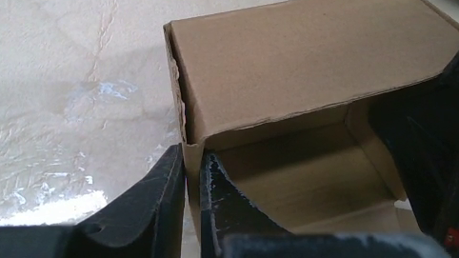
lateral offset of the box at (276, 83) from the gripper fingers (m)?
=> 0.03 m to the right.
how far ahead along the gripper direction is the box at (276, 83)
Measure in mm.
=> 7 mm.
